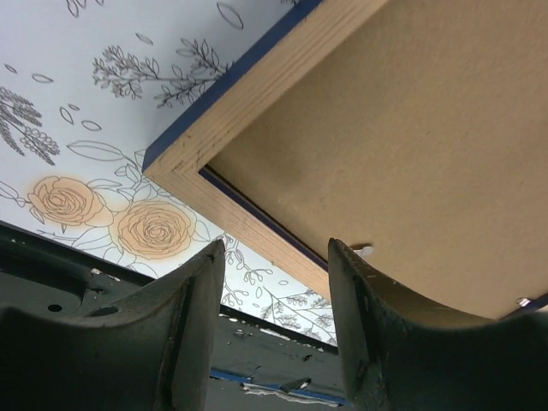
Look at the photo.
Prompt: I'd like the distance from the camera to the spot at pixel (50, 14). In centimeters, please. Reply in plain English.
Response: Looking through the camera, the spot at pixel (50, 14) is about 10.7 cm away.

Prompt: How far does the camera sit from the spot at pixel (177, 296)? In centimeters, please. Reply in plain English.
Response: The estimated depth of the spot at pixel (177, 296) from the camera is 8.6 cm.

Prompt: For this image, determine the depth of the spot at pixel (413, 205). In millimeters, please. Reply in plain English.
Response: From the lens, the spot at pixel (413, 205) is about 201 mm away.

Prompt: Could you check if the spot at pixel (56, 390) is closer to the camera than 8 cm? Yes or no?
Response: yes

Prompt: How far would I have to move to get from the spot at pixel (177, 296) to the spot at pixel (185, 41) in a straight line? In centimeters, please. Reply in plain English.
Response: Taking depth into account, the spot at pixel (177, 296) and the spot at pixel (185, 41) are 9.0 cm apart.

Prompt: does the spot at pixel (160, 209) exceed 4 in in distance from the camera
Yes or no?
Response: yes

